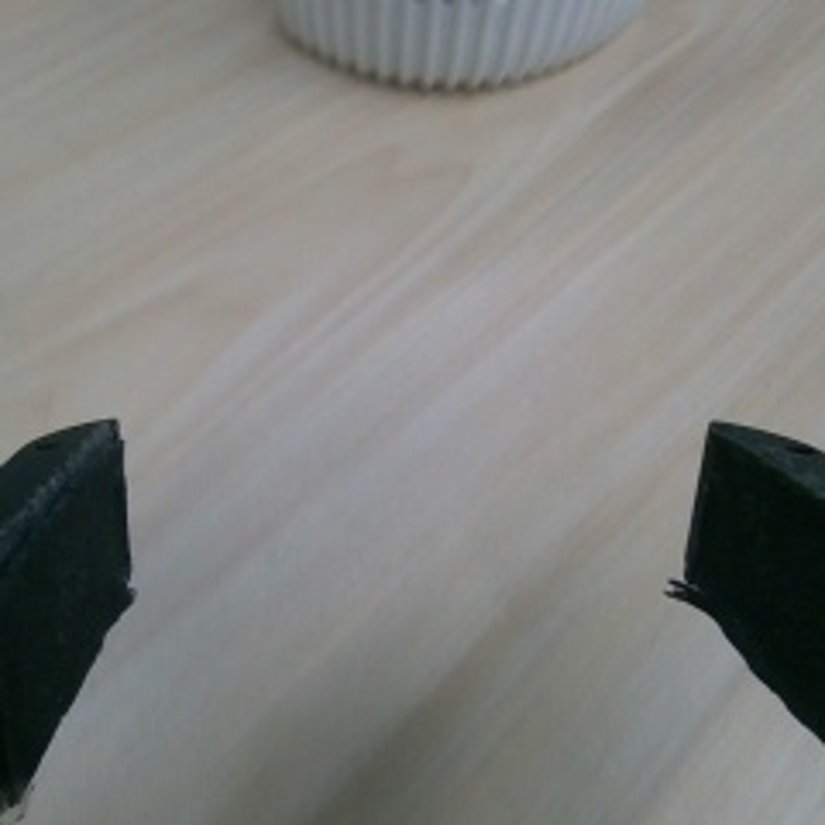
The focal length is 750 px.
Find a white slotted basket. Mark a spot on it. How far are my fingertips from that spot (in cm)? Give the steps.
Where the fingertips would meet: pixel (407, 462), depth ≈ 11.4 cm
White slotted basket: pixel (438, 42), depth ≈ 22.0 cm
Ahead = object depth - fingertip depth = 22.0 - 11.4 = 10.6 cm
Right of the fingertips ≈ 1.8 cm
Down from the fingertips ≈ -11.7 cm
Total distance = √(ahead² + right² + down²) = √(10.6² + 1.8² + (-11.7)²) = 15.9 cm
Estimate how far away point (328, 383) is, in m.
0.179
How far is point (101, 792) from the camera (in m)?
0.132
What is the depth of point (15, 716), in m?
0.069
